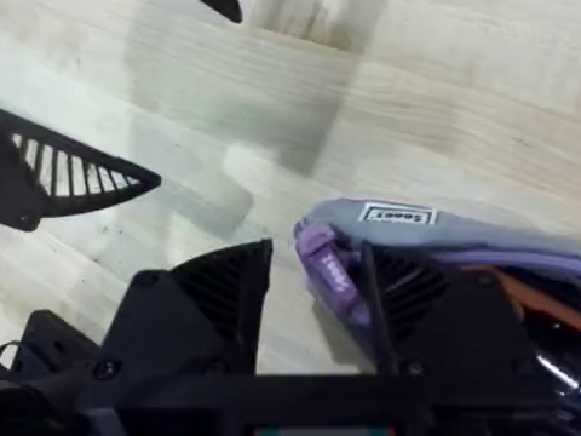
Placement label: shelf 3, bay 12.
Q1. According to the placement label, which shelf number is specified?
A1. The label specifies shelf 3.

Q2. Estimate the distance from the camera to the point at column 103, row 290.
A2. Roughly 38.4 centimetres.

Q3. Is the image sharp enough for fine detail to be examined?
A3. No, the image is rather soft and blurry, so fine detail is difficult to discern.

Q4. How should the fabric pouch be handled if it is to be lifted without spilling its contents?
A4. It should be kept level and held gently with its opening facing upward, or closed before lifting.

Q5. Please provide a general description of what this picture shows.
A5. The picture shows the dark, ribbed fingers of a gripper above a pale wood-grain surface, close to a grey and purple fabric pouch with a zip and some items visible inside its opening.

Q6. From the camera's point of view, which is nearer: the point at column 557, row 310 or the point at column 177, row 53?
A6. The point at column 557, row 310.

